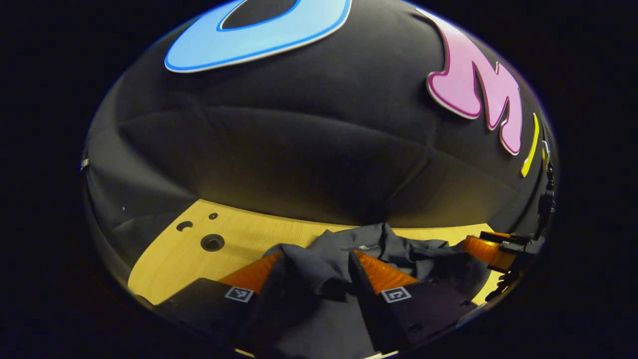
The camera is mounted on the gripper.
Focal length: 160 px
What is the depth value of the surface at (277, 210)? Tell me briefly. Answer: The camera is 32 cm from the surface at (277, 210).
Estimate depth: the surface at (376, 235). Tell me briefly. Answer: Roughly 31 cm.
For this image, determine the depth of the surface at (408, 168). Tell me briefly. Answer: 22 cm or so.
